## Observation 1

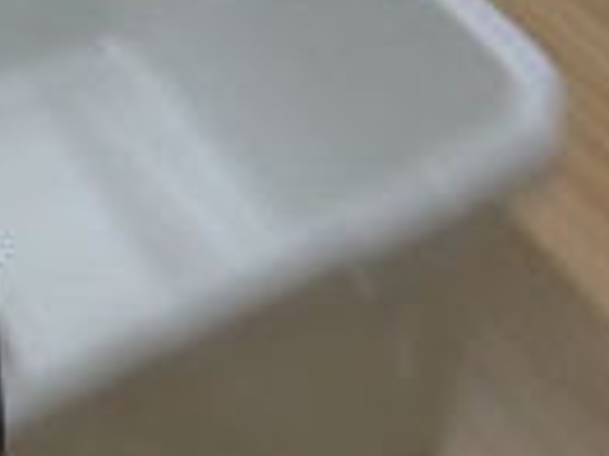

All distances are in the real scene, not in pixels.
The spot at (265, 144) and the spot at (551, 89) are 14 cm apart.
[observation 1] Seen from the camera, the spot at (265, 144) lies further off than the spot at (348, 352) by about 13 cm.
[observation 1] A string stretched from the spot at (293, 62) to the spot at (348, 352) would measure 11 cm.
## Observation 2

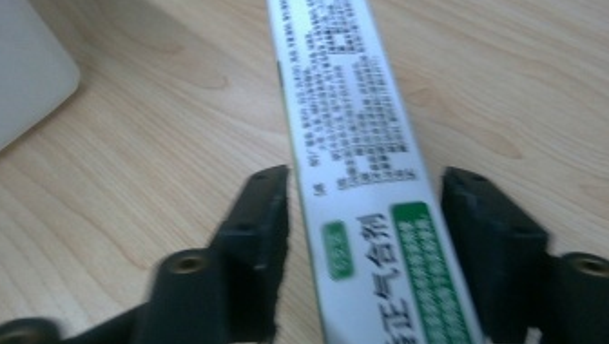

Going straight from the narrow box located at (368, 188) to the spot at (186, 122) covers 14 cm.
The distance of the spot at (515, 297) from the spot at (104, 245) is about 17 cm.
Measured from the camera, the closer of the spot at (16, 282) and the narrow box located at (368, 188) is the narrow box located at (368, 188).
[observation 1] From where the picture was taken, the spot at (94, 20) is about 38 cm away.
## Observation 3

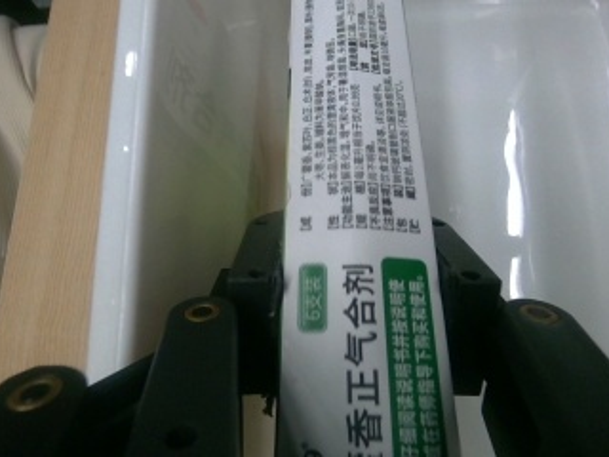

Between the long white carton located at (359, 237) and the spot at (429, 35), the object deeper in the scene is the spot at (429, 35).
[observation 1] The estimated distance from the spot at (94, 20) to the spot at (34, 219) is 9 cm.
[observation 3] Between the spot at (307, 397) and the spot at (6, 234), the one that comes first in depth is the spot at (307, 397).
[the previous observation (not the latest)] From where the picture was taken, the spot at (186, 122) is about 21 cm away.
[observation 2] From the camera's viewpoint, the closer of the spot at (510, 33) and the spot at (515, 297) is the spot at (515, 297).
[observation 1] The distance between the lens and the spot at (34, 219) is 33 cm.
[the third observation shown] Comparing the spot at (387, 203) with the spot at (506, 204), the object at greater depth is the spot at (506, 204).
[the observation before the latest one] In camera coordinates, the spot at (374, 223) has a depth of 9 cm.
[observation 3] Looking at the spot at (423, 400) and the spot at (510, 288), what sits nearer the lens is the spot at (423, 400).
